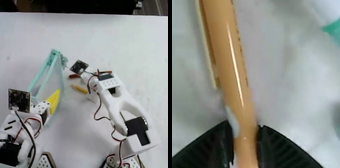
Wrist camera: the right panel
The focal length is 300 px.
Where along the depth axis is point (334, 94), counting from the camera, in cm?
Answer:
12.6 cm.
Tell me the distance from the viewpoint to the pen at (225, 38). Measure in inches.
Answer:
4.5 in.
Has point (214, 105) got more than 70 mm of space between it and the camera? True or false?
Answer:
True.
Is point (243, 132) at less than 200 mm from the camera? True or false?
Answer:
True.
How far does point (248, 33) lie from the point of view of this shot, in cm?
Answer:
12.0 cm.
